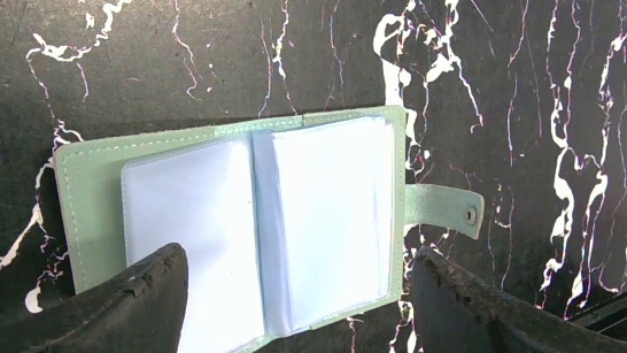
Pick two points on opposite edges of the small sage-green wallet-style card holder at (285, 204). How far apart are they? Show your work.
Physical size ≈ 18.3 cm
Edges: (73, 272), (483, 207)
Size in the image = √((483 − 73)² + (272 − 207)²) = 415 px
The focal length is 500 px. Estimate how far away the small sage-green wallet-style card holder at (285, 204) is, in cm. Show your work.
Depth = focal length × physical size ÷ size in the image = 500 × 18.3 ÷ 415 = 22.0 cm
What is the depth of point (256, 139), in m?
0.208
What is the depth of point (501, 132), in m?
0.290
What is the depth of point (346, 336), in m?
0.262
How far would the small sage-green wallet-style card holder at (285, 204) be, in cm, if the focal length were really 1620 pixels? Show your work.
Depth = focal length × physical size ÷ size in the image = 1620 × 18.3 ÷ 415 = 71.4 cm
